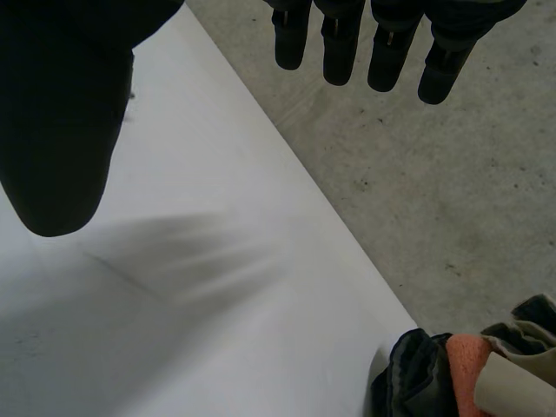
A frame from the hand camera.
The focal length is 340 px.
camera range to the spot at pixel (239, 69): 743 millimeters
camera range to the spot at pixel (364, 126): 633 millimeters
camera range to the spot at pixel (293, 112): 694 millimeters
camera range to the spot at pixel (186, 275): 240 millimeters
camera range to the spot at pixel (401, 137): 606 millimeters
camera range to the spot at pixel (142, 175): 271 millimeters
